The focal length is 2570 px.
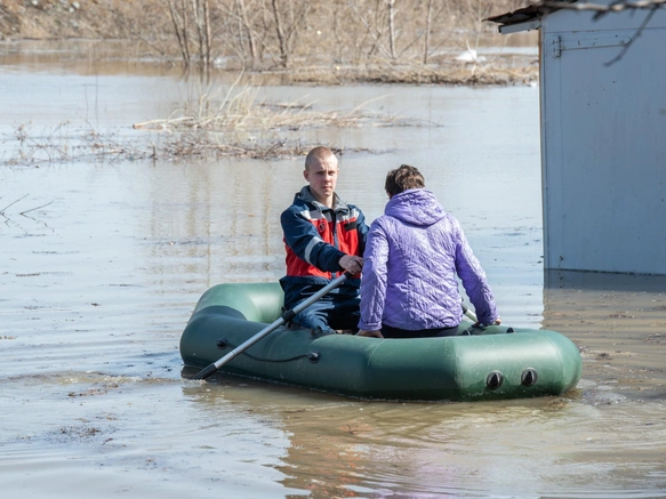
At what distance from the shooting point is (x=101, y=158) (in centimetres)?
3789

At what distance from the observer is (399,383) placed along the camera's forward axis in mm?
13139

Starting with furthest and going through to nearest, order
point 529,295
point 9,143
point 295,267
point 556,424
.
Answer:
point 9,143, point 529,295, point 295,267, point 556,424

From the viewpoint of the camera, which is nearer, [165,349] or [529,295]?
[165,349]

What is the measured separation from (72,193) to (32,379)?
16.5 metres

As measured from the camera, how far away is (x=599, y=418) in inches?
491

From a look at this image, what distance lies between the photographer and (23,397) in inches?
540

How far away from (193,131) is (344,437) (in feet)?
99.2

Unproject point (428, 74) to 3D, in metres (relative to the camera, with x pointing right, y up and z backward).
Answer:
(2.60, 4.74, -69.80)

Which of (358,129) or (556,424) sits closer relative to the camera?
(556,424)

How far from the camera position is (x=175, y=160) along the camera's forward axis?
37.4 m

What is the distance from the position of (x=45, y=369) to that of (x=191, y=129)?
27.4 m

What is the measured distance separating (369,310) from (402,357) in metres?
0.45

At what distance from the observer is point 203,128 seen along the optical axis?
4270 centimetres

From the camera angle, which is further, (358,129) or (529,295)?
(358,129)

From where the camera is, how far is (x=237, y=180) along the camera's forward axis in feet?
108

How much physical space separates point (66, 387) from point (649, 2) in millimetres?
9015

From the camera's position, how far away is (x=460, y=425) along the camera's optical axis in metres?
12.4

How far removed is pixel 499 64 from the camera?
249 ft

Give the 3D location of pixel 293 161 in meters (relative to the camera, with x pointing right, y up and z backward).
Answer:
(-0.58, 1.27, -37.22)

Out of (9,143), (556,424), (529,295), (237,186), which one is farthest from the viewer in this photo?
(9,143)

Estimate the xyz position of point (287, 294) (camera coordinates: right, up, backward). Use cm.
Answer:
(-26, -26, -1491)

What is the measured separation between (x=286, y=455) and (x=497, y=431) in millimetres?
1163
